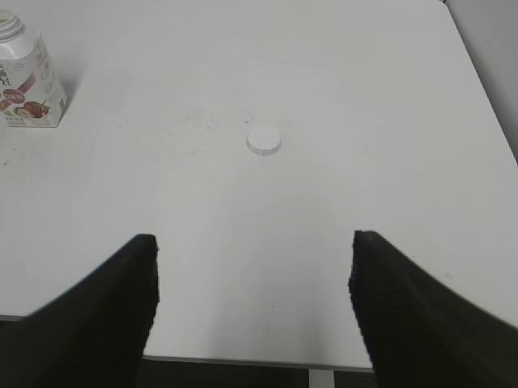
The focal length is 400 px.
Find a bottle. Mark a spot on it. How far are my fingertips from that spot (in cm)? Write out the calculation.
Where the fingertips would meet: pixel (257, 262), depth ≈ 12.1 cm
Bottle: pixel (28, 80), depth ≈ 39.2 cm
Forward = object depth - fingertip depth = 39.2 - 12.1 = 27.1 cm
Right of the fingertips ≈ -22.6 cm
Down from the fingertips ≈ -12.2 cm
Total distance = √(forward² + right² + down²) = √(27.1² + (-22.6)² + (-12.2)²) = 37.3 cm
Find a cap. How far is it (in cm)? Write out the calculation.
Position in the image: (264, 140)
Opposite edges: (246, 140), (281, 140)
Size in pixels = 281 - 246 = 35 px
True size ≈ 3.9 cm
Distance from the camera = focal length × true size / size in pixels = 400 × 3.9 / 35 = 44.6 cm
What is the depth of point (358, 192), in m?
0.409
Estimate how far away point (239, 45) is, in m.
0.549
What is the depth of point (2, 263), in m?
0.347
